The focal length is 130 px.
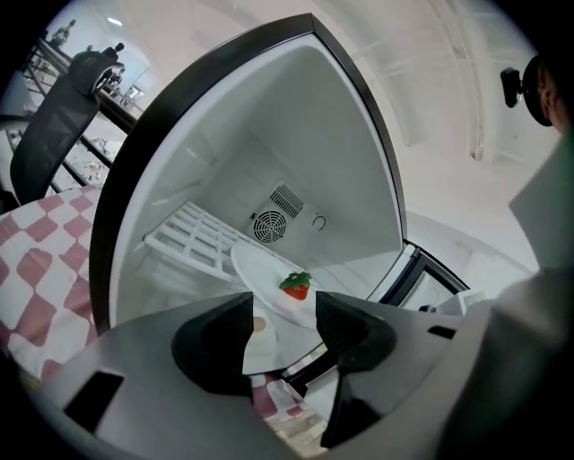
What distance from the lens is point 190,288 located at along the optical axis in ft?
0.91

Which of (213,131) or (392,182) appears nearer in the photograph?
(213,131)

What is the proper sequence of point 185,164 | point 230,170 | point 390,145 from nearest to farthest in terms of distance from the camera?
point 185,164 → point 390,145 → point 230,170

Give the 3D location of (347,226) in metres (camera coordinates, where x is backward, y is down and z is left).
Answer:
(-0.354, -0.006, -0.167)

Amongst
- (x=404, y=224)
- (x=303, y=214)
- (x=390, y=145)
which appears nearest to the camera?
(x=390, y=145)

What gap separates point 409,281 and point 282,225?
0.30 m

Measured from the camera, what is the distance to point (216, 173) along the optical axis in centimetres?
22.6

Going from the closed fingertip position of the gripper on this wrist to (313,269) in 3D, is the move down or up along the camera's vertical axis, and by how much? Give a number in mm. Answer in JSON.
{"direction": "down", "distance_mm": 61}

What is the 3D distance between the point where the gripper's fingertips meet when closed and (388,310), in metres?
0.07

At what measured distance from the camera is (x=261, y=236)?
31.0cm

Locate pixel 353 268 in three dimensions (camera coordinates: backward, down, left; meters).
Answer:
(-0.298, 0.093, -0.160)

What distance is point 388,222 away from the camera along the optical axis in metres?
0.20

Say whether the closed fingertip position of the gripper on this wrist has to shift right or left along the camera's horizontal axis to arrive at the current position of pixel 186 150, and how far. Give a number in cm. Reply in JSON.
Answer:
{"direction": "left", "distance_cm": 6.7}

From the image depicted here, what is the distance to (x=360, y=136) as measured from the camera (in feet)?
0.34

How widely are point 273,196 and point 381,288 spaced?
0.31 meters

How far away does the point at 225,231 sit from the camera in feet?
0.70

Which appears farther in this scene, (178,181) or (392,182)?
(392,182)

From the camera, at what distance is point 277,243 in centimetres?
34.4

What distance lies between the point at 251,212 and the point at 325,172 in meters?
0.17

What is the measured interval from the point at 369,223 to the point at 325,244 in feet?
0.53

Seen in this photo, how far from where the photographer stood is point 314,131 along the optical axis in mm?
140

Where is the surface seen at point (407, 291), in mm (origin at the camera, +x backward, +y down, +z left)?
(-198, 122, -236)

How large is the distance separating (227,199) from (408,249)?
40.0 cm

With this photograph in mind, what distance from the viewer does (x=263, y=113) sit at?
0.16 meters

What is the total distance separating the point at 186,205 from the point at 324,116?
0.22m

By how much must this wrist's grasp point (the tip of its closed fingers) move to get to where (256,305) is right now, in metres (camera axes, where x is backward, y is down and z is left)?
(-0.280, 0.186, 0.102)

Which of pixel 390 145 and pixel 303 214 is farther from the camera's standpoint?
pixel 303 214
